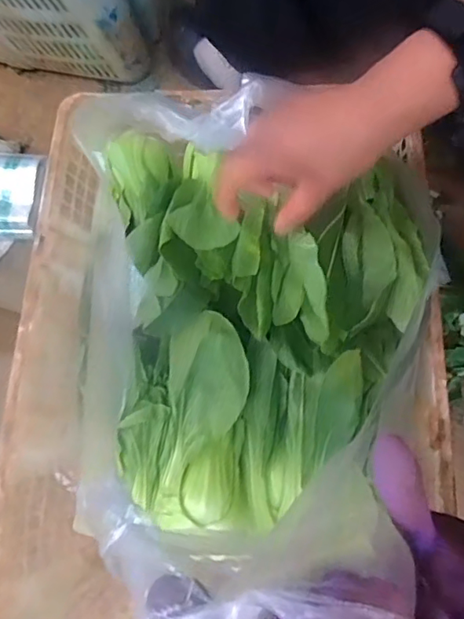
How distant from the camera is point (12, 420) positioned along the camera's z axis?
0.463m

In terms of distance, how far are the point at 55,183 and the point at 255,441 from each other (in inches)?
11.65

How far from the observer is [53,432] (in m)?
0.502

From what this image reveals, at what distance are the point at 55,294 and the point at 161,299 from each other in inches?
5.40

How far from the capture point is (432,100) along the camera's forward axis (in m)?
0.285

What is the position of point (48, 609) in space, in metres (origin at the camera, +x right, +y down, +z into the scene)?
(-0.139, 0.234, 0.479)

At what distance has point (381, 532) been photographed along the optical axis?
211 millimetres

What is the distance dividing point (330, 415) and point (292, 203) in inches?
6.86

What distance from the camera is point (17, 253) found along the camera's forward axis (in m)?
0.768

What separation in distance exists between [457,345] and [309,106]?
453 millimetres

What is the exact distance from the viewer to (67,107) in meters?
0.508

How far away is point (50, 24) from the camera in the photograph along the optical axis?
2.145ft

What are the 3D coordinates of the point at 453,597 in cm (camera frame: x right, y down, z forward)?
(8.7, 10.7, 20.3)

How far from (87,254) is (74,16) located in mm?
315

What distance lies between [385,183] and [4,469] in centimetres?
38.5

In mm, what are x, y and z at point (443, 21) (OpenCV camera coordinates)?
(126, -172, 273)

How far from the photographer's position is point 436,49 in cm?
27.4

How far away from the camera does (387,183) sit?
1.360 feet
